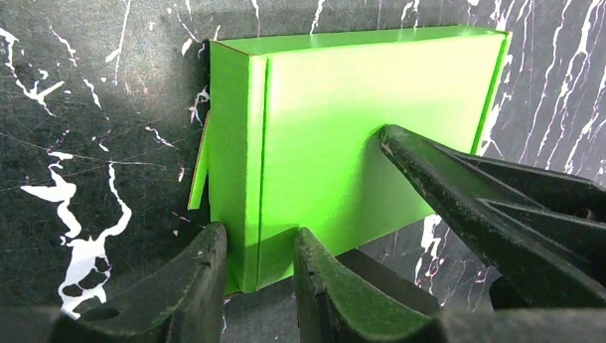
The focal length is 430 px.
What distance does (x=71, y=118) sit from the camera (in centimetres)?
11.0

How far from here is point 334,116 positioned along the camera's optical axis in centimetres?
13.8

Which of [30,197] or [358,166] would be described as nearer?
[30,197]

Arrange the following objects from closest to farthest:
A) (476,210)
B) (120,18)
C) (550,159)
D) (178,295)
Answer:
(178,295), (120,18), (476,210), (550,159)

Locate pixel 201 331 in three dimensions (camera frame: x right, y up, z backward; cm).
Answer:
(-2.0, -3.2, -8.4)

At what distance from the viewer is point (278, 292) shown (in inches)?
7.77

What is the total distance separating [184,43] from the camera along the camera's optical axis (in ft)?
0.400

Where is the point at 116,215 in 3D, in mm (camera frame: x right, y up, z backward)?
(-58, -14, -129)

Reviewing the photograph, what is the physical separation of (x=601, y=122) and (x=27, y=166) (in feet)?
1.394

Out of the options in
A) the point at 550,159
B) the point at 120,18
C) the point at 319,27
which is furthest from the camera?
the point at 550,159

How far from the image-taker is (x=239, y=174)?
12.9 centimetres

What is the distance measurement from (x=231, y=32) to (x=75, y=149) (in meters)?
0.057

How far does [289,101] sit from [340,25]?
0.163ft

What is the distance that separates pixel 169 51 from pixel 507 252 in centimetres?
11.1

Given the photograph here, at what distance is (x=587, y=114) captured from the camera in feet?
1.158

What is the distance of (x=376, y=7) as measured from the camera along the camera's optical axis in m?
0.165

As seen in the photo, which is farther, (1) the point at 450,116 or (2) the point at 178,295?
(1) the point at 450,116

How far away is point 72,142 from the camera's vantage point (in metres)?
0.112

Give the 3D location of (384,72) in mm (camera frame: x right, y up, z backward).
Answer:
(27, 33, -145)

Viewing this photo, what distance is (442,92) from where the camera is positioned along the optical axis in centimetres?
17.0

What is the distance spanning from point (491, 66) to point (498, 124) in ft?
0.297

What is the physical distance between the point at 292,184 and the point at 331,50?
0.140ft

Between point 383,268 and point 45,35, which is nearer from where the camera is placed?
point 45,35
